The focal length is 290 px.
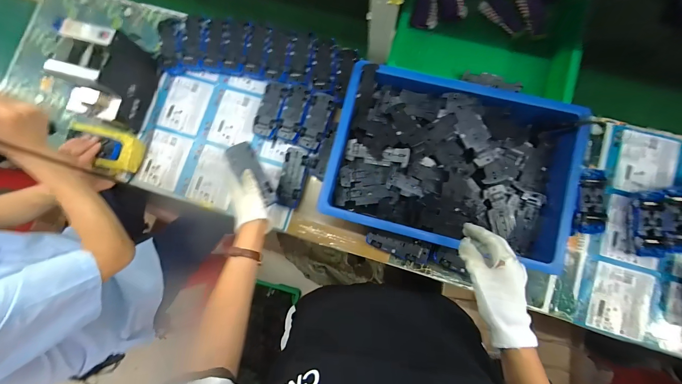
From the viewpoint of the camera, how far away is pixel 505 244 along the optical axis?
387 mm

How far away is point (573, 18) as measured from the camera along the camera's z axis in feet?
2.123

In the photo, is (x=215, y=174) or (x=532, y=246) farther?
(x=215, y=174)

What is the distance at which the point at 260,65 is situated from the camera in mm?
669

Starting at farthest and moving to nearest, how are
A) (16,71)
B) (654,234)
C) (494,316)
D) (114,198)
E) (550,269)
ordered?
1. (114,198)
2. (16,71)
3. (654,234)
4. (550,269)
5. (494,316)

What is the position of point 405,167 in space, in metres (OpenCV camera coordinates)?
(0.126, -0.047, 0.559)

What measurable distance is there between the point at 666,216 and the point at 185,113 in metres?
1.066

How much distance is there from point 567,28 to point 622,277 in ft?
1.826

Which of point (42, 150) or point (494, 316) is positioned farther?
point (42, 150)

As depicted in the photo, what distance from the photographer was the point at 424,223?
52.9 cm

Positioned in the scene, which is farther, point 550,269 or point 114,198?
point 114,198

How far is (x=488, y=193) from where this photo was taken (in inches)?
21.32

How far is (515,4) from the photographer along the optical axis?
68.6 cm

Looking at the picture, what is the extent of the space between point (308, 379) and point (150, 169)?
2.143ft

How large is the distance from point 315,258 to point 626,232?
2.896ft

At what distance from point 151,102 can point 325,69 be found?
440mm

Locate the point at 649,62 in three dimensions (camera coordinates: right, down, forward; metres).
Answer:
(1.009, -0.424, 0.938)

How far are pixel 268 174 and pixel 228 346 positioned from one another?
0.355m

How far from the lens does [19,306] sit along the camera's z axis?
1.544 ft

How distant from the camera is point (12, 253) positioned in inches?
25.35

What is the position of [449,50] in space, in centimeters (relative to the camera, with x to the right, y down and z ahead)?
(25.4, -33.0, 66.9)

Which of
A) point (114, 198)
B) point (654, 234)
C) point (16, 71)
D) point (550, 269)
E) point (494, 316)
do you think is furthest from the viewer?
point (114, 198)

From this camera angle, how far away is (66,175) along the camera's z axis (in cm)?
54.8
